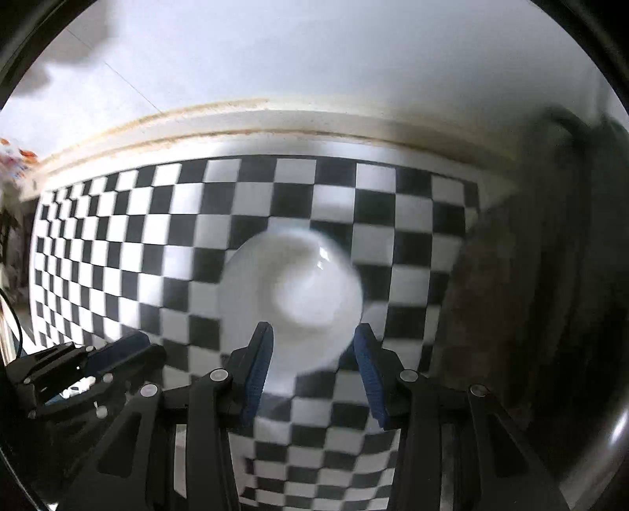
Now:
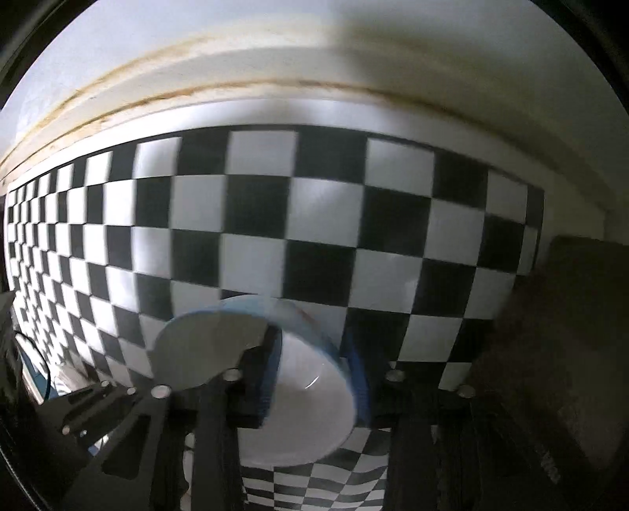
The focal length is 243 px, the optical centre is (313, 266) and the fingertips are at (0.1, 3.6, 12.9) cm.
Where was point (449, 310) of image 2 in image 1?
[420, 262]
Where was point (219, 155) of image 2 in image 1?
[269, 171]
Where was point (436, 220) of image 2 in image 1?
[400, 206]
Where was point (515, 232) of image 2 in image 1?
[458, 211]
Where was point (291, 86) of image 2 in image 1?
[312, 133]
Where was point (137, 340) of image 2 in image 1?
[180, 306]
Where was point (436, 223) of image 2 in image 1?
[400, 207]
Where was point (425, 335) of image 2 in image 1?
[404, 280]
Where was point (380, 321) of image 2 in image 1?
[372, 269]
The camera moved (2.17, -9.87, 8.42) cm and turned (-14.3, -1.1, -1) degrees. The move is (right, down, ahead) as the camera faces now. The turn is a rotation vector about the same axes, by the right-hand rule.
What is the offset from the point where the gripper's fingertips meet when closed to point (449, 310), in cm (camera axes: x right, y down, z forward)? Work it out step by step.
Same point in image 1: (420, 262)
Lens distortion: large, but it mostly cancels out here
Without the rotation = (420, 262) rotated by (14.3, 1.1, 1) degrees = (430, 202)
Parallax in y = 202 − 310 = -108 px
Pixels from centre = 202 − 266 = -64 px
Depth = (focal length × move down − pixels from centre × move ahead) ÷ parallax = (243 × (-9.87) − (-64) × 8.42) ÷ (-108) = (-2398.41 − (-538.88)) ÷ (-108) = -1859.53 ÷ (-108) = 17.2 cm
Right of the camera ≈ 11.0 cm
Down from the camera ≈ 3.6 cm
Offset = (right, down, depth) − fingertips = (11.0, 3.6, 17.2) − (0.1, 3.6, 12.9) = (10.9, 0.0, 4.3) cm
Between the fingers? no
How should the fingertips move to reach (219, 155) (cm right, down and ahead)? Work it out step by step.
Same point in image 1: (269, 171)
Lens distortion: large, but it mostly cancels out here
Without the rotation = (269, 171) rotated by (14.3, 1.1, 1) degrees = (270, 91)
Parallax in y = 91 − 155 = -64 px
Pixels from centre = 91 − 266 = -175 px
Depth = (focal length × move down − pixels from centre × move ahead) ÷ parallax = (243 × (-9.87) − (-175) × 8.42) ÷ (-64) = (-2398.41 − (-1473.5)) ÷ (-64) = -924.91 ÷ (-64) = 14.5 cm
Right of the camera ≈ -6.5 cm
Down from the camera ≈ -7.7 cm
Offset = (right, down, depth) − fingertips = (-6.5, -7.7, 14.5) − (0.1, 3.6, 12.9) = (-6.6, -11.3, 1.6) cm
Between the fingers? no
